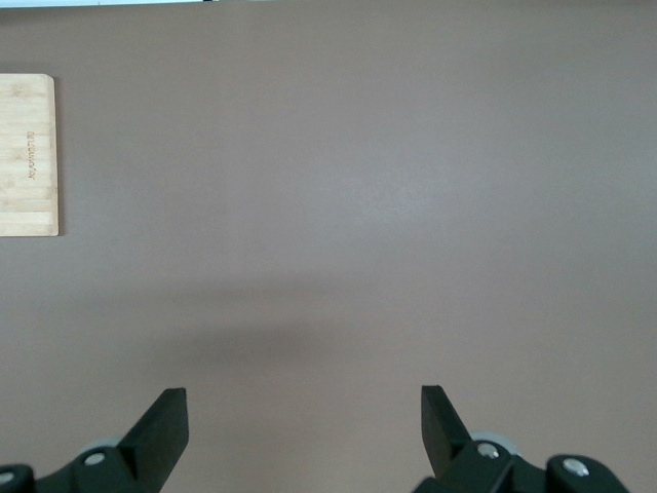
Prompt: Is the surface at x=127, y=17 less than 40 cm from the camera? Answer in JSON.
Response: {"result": false}

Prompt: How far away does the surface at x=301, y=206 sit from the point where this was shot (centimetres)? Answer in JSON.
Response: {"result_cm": 60.4}

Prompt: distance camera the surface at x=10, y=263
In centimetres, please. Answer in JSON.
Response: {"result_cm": 60.7}

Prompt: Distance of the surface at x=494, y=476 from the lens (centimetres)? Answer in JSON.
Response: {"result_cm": 9.4}

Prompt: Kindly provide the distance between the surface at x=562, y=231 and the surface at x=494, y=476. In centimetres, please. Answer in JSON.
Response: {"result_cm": 60.6}

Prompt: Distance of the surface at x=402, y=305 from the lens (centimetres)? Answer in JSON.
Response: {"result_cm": 61.1}

